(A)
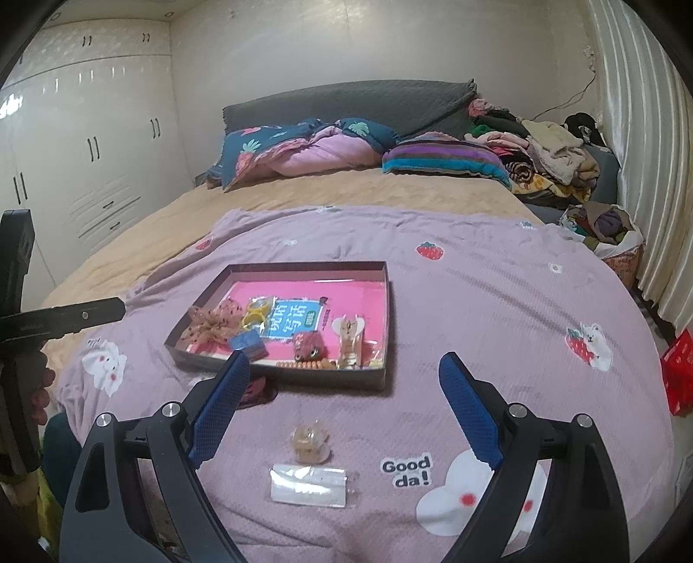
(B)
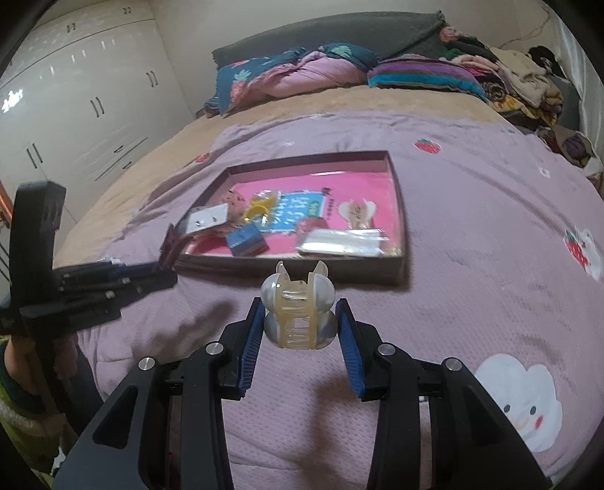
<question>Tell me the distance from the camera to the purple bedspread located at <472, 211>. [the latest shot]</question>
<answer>It's roughly 23.9cm from the lens.</answer>
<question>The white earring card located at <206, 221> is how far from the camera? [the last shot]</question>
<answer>30.0cm.</answer>
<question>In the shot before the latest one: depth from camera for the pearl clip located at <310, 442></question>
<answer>Approximately 21.0cm.</answer>
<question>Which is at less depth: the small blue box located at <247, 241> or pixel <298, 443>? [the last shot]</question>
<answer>That's pixel <298, 443>.</answer>
